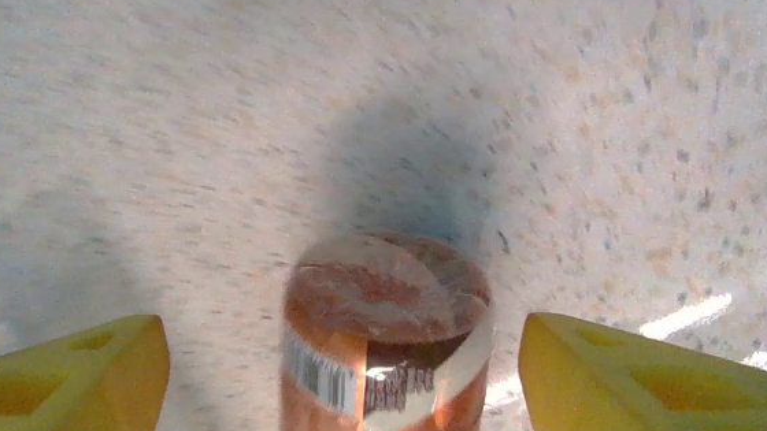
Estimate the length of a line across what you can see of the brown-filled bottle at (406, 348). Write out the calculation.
True size ≈ 5.2 cm
Edges: (284, 348), (489, 348)
Size in pixels = 489 − 284 = 205 px
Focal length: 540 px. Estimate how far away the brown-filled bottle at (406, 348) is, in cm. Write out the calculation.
Distance from the camera = focal length × true size ÷ size in pixels = 540 × 5.2 ÷ 205 = 13.7 cm
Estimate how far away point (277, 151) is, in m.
0.19
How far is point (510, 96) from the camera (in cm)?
16.9
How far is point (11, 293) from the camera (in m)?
0.24
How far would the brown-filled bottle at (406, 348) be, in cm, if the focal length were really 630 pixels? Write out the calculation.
Distance from the camera = focal length × true size ÷ size in pixels = 630 × 5.2 ÷ 205 = 16.0 cm
